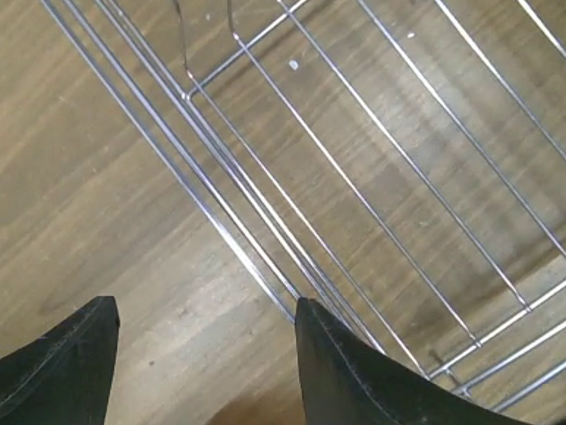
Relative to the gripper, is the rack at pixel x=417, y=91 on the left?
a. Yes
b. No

b

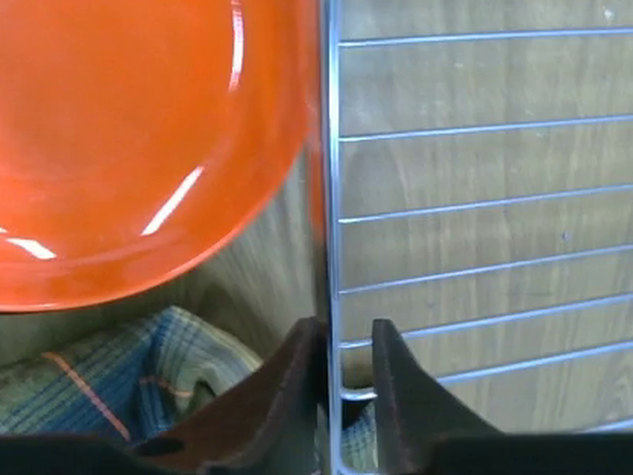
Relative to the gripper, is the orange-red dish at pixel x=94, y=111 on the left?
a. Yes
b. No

a

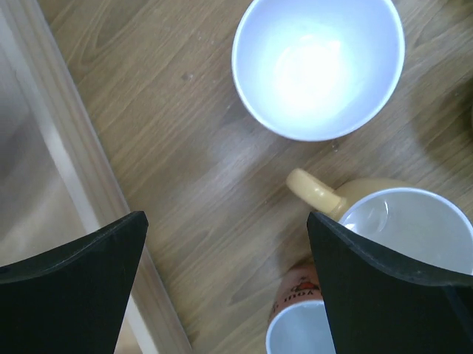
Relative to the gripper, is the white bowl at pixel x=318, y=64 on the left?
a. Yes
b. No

b

